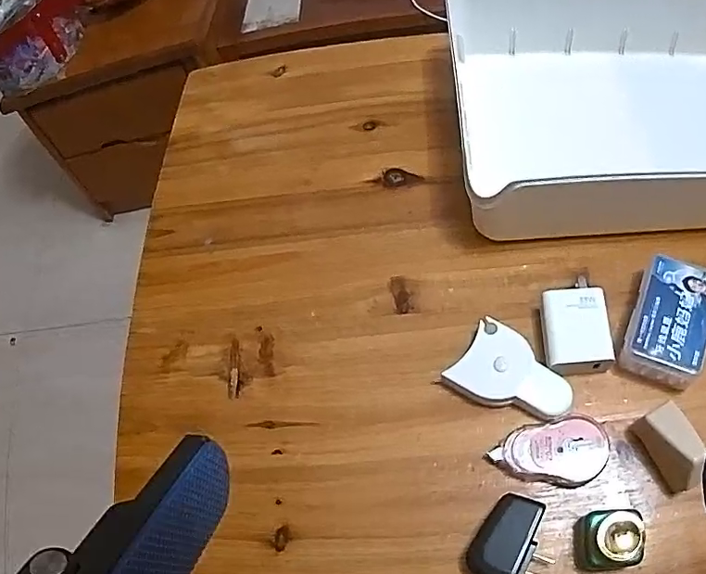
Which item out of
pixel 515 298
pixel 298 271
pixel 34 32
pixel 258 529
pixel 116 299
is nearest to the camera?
pixel 258 529

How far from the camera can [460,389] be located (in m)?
0.369

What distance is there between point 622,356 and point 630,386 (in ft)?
0.083

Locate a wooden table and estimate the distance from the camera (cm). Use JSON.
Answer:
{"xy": [294, 252], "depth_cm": 45.5}

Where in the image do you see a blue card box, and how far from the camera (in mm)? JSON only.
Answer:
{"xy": [674, 322], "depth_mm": 336}

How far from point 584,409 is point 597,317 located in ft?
0.208

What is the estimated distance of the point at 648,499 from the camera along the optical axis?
1.039 feet

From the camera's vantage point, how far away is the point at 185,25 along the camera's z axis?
3.134 ft

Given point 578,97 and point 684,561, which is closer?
point 684,561

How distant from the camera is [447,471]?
355 millimetres

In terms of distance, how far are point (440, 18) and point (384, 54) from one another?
1.807 feet

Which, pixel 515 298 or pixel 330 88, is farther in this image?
pixel 330 88

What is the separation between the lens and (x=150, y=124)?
1.104 meters

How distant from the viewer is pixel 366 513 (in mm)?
352

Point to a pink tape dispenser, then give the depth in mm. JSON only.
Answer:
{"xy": [558, 447], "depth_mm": 332}

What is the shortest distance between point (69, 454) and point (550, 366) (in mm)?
1120

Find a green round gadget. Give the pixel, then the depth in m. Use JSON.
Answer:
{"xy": [611, 540], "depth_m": 0.280}

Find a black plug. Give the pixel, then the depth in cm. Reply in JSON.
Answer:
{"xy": [507, 540], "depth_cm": 30.5}

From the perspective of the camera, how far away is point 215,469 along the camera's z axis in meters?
0.108

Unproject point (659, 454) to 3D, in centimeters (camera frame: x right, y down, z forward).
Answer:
(19.0, 10.9, 31.2)

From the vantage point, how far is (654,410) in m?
0.315

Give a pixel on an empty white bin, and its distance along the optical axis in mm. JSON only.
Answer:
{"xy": [627, 113], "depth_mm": 464}

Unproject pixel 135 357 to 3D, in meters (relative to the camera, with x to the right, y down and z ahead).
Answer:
(-0.178, 0.056, 0.438)
